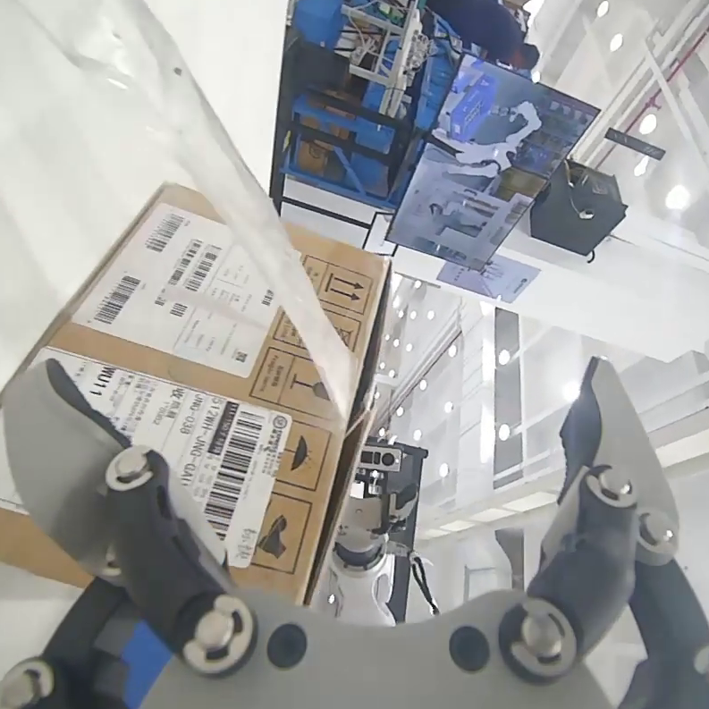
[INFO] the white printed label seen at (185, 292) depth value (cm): 24.4
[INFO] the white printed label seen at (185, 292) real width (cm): 9.6
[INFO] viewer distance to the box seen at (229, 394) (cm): 22.2
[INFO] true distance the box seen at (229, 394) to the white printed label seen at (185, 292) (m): 0.069
